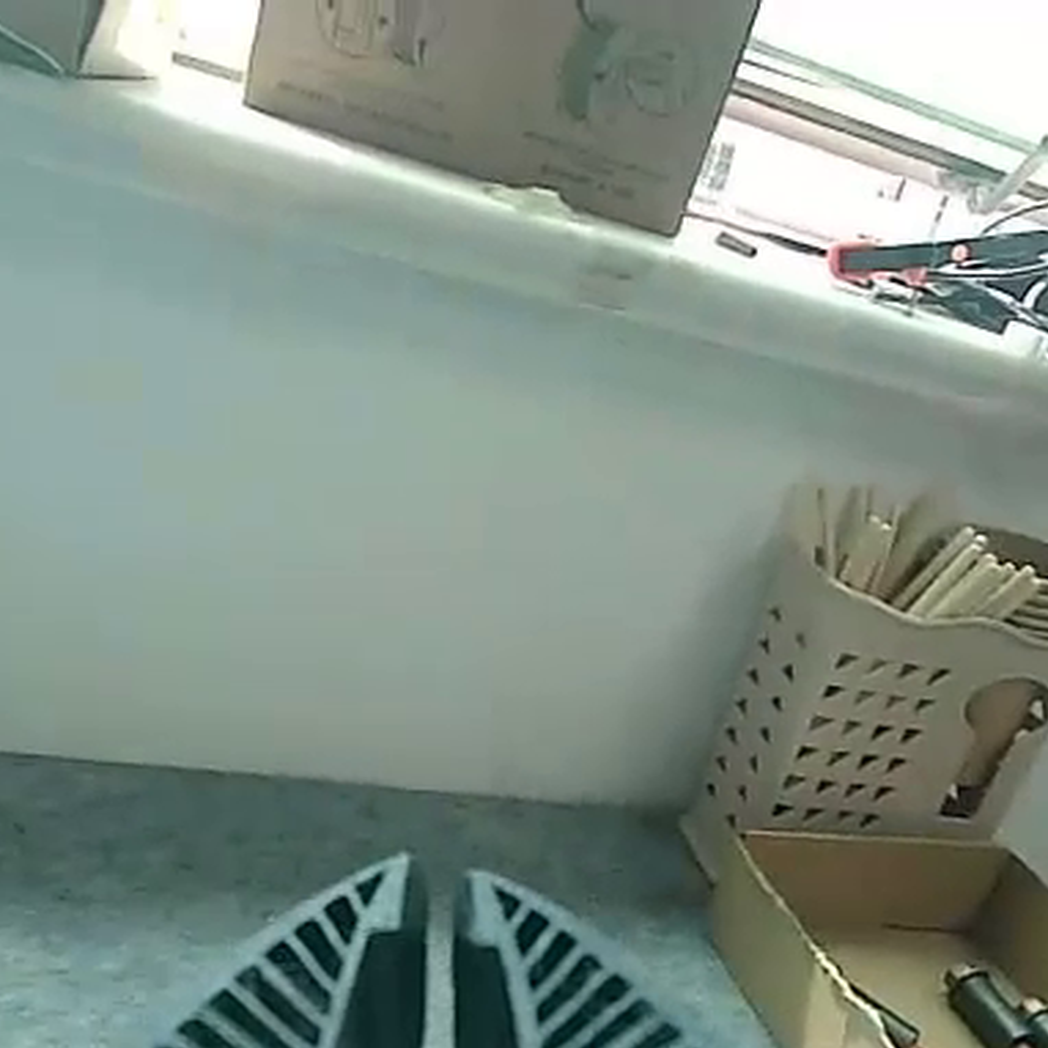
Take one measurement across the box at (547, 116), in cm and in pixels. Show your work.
Physical size ≈ 16.5 cm
Edge pixels: (281, 116), (717, 116)
Size in the image = 717 - 281 = 436 px
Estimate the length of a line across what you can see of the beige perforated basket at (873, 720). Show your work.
Physical size ≈ 13.1 cm
Edge pixels: (738, 679), (1030, 764)
Size in the image = √((1030 - 738)² + (764 - 679)²) = 304 px
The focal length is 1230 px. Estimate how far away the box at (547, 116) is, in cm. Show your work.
Distance = focal length × physical size / size in the image = 1230 × 16.5 / 436 = 46.5 cm
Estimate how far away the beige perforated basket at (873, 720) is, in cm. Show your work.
Distance = focal length × physical size / size in the image = 1230 × 13.1 / 304 = 53.0 cm
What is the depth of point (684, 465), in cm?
52.1
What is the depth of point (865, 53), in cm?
62.7
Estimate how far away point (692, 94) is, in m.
0.47
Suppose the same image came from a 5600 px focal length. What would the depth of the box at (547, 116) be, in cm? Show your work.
Distance = focal length × physical size / size in the image = 5600 × 16.5 / 436 = 211.9 cm
